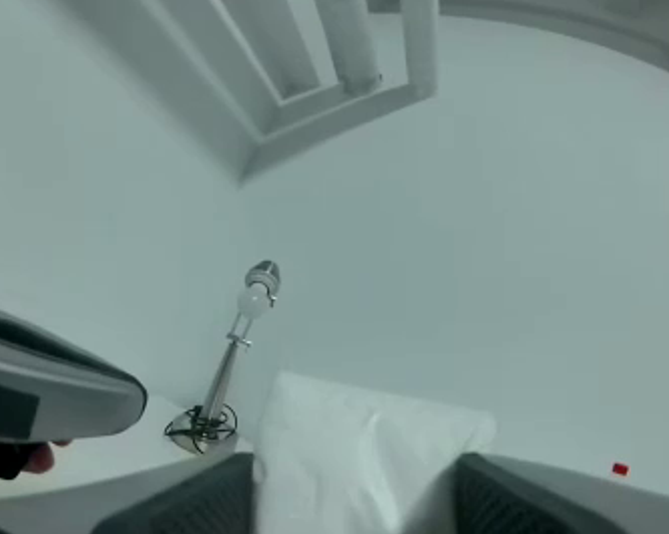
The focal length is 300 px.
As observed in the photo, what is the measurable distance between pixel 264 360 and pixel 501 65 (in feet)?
3.949

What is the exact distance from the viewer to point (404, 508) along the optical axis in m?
0.072

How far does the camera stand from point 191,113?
0.751 m

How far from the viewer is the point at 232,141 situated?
90.9 centimetres

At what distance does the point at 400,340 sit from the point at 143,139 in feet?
2.522

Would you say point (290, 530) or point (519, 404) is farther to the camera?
point (519, 404)

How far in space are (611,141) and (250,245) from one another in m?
1.124

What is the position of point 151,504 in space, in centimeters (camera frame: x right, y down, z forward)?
(-3.8, 4.7, 4.6)

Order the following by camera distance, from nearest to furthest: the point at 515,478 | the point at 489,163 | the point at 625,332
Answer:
the point at 515,478 < the point at 625,332 < the point at 489,163

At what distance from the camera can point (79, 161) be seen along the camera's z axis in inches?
20.22

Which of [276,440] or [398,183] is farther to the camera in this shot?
[398,183]

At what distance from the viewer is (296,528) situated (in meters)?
0.075

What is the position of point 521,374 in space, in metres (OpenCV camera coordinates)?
(0.412, 0.229, 0.571)

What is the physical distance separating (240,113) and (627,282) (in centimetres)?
118.2

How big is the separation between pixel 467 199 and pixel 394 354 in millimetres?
435

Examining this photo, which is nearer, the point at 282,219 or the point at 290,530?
the point at 290,530

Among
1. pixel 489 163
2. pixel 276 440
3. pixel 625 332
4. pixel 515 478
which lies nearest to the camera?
pixel 515 478

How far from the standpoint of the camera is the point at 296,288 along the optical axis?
2.599 feet

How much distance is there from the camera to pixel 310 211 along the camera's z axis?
0.861m

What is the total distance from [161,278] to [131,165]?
0.967 ft

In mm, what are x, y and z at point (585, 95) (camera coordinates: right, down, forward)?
(795, -583, 752)

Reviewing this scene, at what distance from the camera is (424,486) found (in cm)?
7.6

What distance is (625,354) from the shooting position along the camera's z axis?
1.670ft
